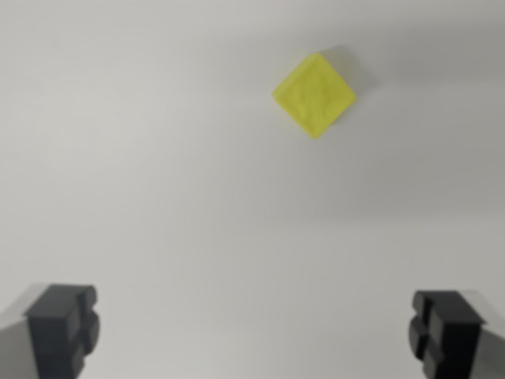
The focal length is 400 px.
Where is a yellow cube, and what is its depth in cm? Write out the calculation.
Pixel: (314, 95)
Endpoints: (292, 117), (337, 72)
Size in pixels = √((337 - 292)² + (117 - 72)²) = 64 px
True size ≈ 5.4 cm
Depth = focal length · true size / size in pixels = 400 · 5.4 / 64 = 33.8 cm
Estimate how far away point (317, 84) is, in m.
0.35
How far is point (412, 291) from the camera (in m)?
0.47
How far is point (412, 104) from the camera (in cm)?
41.1
